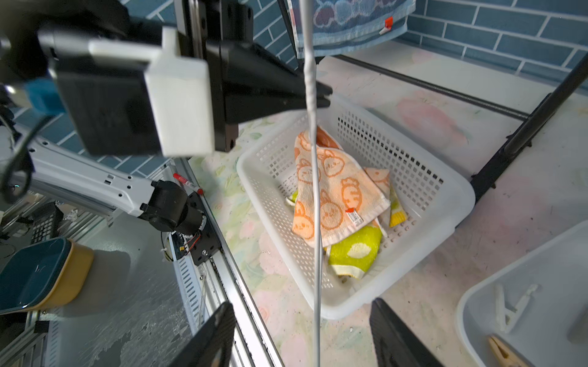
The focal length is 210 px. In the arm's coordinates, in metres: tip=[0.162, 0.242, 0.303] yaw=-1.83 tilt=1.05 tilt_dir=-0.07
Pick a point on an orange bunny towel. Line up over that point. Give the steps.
Orange bunny towel: at (352, 196)
Going straight down, the gripper lands at: (354, 322)
Offset right in the image ≈ 0.027 m
Offset up in the image ≈ 0.174 m
Image right, in the arm's axes = (cos(yaw), sin(yaw)) = (cos(-1.83), sin(-1.83)) = (-0.256, -0.967)
Image up, in the arm's axes = (-sin(yaw), cos(yaw)) = (0.967, -0.256)
Move = offset right · image right + offset up · image up = 0.027 · (-0.256, -0.967) + 0.174 · (0.967, -0.256) = (0.161, -0.071) m
Goal = tip + move = (0.162, 0.242) + (0.161, -0.071) = (0.323, 0.171) m
Distance to move = √(0.161² + (-0.071)²) = 0.176 m
Lined up before moving (within 0.02 m)? 0.176 ≥ 0.02, so no
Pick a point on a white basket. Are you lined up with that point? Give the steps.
White basket: at (435, 194)
Going straight down, the gripper lands at: (354, 322)
Offset right in the image ≈ 0.152 m
Offset up in the image ≈ 0.159 m
Image right, in the arm's axes = (cos(yaw), sin(yaw)) = (cos(-1.83), sin(-1.83)) = (-0.256, -0.967)
Image up, in the arm's axes = (-sin(yaw), cos(yaw)) = (0.967, -0.256)
Move = offset right · image right + offset up · image up = 0.152 · (-0.256, -0.967) + 0.159 · (0.967, -0.256) = (0.115, -0.188) m
Goal = tip + move = (0.162, 0.242) + (0.115, -0.188) = (0.277, 0.054) m
Distance to move = √(0.115² + (-0.188)²) = 0.220 m
Lined up (within 0.02 m)? 0.220 ≥ 0.02, so no
